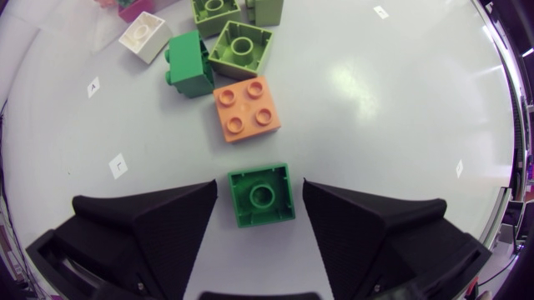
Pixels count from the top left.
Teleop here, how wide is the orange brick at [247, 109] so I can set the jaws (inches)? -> I'd estimate 1.2 inches.
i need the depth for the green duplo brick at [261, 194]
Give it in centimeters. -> 10.6 centimeters from the camera.
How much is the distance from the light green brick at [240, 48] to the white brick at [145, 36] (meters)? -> Close to 0.073 meters.
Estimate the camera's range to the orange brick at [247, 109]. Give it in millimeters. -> About 103 millimeters from the camera.
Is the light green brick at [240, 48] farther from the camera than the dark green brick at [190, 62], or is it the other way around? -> The light green brick is deeper.
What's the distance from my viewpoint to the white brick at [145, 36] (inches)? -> I'd say 4.2 inches.
